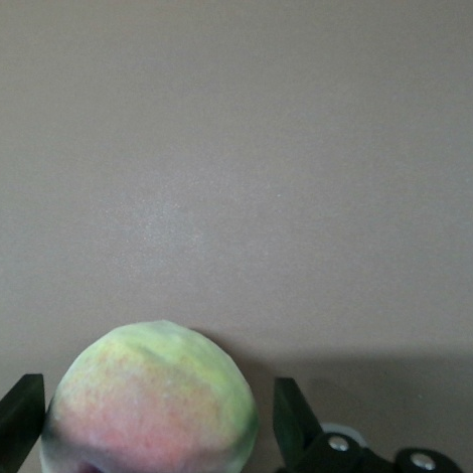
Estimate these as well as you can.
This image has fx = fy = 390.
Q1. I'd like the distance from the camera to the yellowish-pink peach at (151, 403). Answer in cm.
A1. 12.1 centimeters

